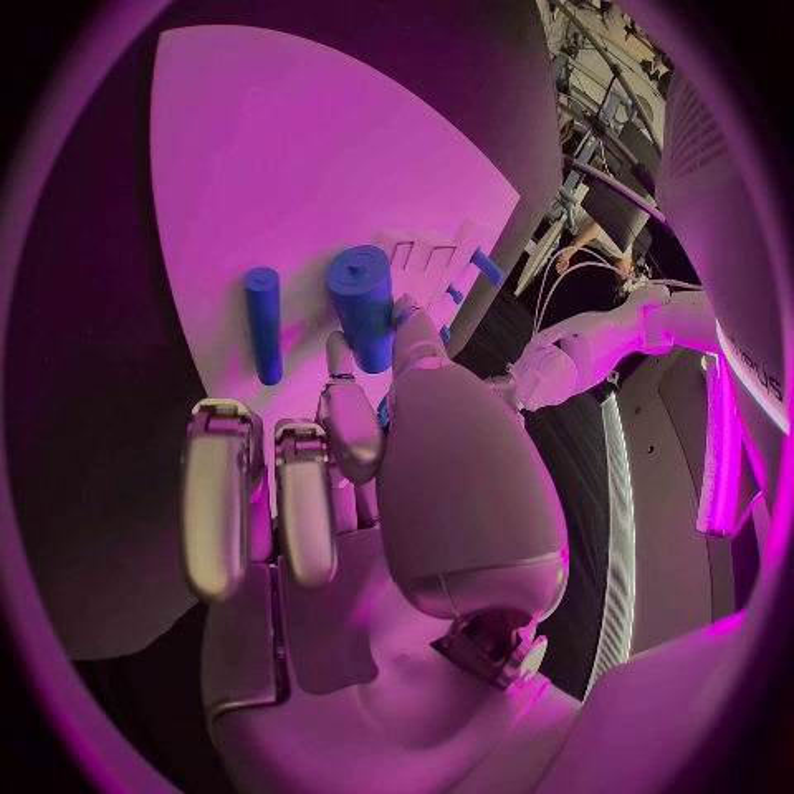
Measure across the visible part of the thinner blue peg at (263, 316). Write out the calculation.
Real span ≈ 4.8 cm
Edge pixels: (260, 268), (268, 384)
Span in the image = √((268 − 260)² + (384 − 268)²) = 116 px
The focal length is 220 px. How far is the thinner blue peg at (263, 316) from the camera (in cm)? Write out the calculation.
Depth = focal length × real span / span in the image = 220 × 4.8 / 116 = 9.1 cm
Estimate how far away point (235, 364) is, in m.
0.098
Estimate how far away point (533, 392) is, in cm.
32.3
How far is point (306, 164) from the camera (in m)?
0.065
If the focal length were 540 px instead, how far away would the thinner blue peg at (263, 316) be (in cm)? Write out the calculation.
Depth = focal length × real span / span in the image = 540 × 4.8 / 116 = 22.3 cm
